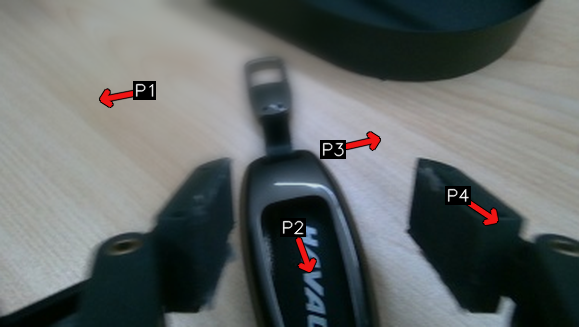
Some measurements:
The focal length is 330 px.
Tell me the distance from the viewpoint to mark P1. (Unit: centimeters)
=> 17.2 cm
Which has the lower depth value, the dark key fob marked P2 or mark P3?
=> The dark key fob marked P2
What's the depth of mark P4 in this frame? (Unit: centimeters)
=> 6.5 cm
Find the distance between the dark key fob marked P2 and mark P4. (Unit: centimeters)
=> 6.2 cm
